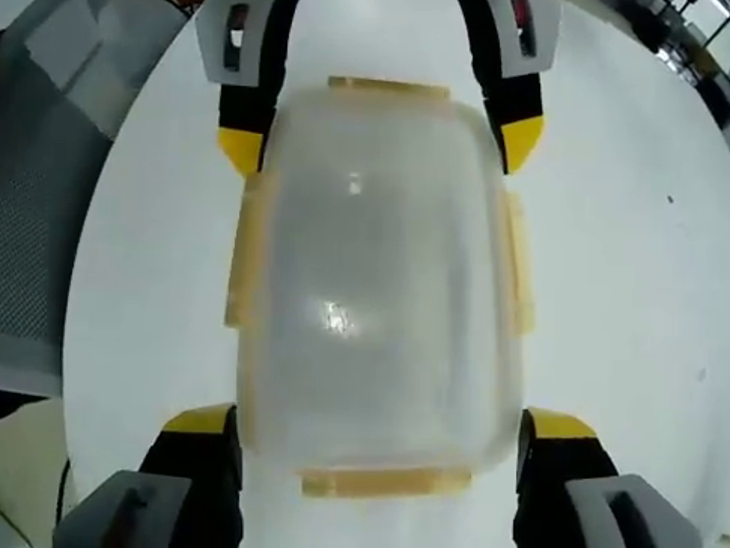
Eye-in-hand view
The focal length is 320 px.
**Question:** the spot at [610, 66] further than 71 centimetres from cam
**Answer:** no

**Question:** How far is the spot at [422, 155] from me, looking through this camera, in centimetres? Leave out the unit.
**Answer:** 15

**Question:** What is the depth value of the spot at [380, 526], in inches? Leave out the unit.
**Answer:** 6

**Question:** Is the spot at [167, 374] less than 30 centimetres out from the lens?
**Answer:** yes

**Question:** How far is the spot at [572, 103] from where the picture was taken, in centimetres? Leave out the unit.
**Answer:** 26

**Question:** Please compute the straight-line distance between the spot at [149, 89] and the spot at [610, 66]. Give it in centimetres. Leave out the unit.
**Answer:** 62

